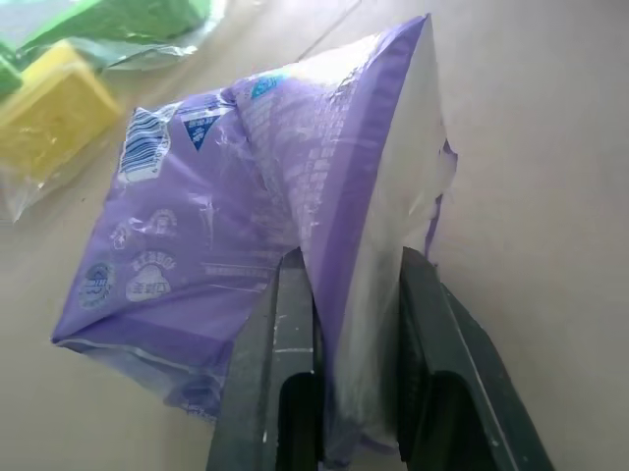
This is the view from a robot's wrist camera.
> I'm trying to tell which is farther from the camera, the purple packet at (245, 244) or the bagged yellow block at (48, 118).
The bagged yellow block
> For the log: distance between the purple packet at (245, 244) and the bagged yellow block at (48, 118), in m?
0.287 m
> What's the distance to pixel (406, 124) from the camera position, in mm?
76 mm
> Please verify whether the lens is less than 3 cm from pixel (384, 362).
No
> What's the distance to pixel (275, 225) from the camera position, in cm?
11.1 cm
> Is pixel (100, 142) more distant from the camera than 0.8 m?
No
